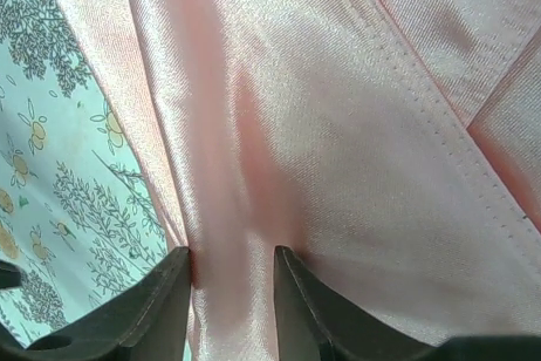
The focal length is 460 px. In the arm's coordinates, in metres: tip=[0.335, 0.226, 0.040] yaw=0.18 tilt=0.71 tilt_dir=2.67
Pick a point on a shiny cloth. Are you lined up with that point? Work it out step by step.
Shiny cloth: pixel (367, 92)
Spot straight below the gripper: (254, 237)
Gap right in the image ≈ 0.031 m
Gap up in the image ≈ 0.054 m
Image right, in the arm's axes = (cos(yaw), sin(yaw)) = (cos(0.18), sin(0.18)) = (0.984, 0.179)
Image up, in the arm's axes = (-sin(yaw), cos(yaw)) = (-0.179, 0.984)
Move = gap right × image right + gap up × image up = 0.031 × (0.984, 0.179) + 0.054 × (-0.179, 0.984) = (0.021, 0.059) m
Target = tip + move = (0.335, 0.226) + (0.021, 0.059) = (0.356, 0.285) m
Distance to move = √(0.021² + 0.059²) = 0.063 m
Lined up (within 0.02 m)? 0.063 ≥ 0.02, so no
